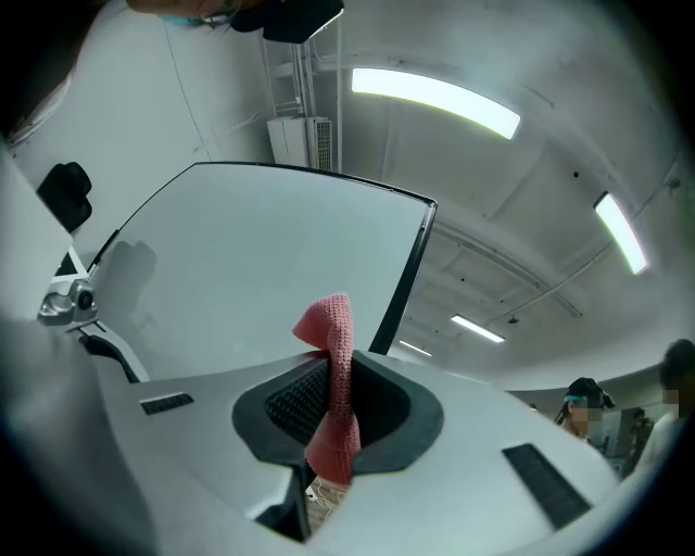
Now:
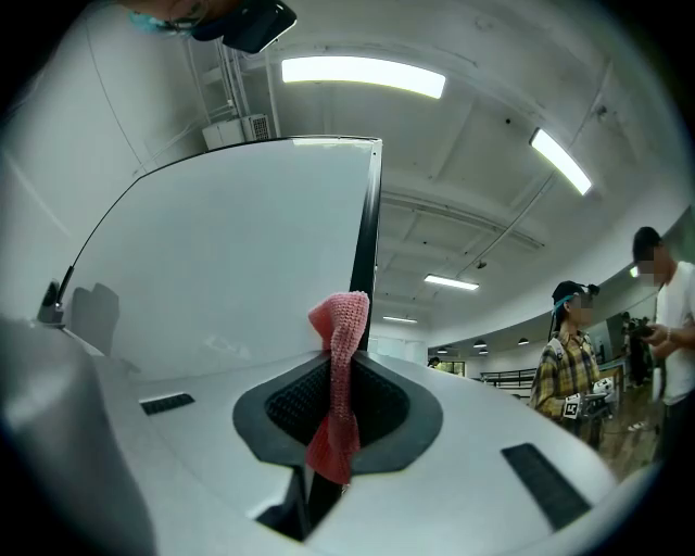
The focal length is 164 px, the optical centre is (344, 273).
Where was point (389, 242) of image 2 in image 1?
[426, 270]
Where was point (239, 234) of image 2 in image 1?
[265, 309]
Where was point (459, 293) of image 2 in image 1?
[483, 342]
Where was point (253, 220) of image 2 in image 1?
[280, 298]
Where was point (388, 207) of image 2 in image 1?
[435, 237]
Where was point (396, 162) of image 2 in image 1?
[453, 193]
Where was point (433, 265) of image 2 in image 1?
[465, 305]
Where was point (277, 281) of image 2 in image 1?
hidden
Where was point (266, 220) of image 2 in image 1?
[291, 304]
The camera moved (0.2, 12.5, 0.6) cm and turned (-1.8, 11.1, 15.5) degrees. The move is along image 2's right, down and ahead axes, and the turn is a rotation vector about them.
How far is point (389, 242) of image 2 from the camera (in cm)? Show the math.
Match in image 1: (426, 270)
Lens distortion: small
With the camera's turn undone = (426, 270) rotated by (1.8, -11.1, -15.5) degrees = (386, 249)
Disparity in y = 249 - 242 = 7 px, too small to triangulate
Estimated depth ≈ 331.1 cm
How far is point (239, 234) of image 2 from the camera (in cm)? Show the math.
Match in image 1: (265, 309)
Lens distortion: too large to triangulate
Estimated depth ≈ 18.2 cm
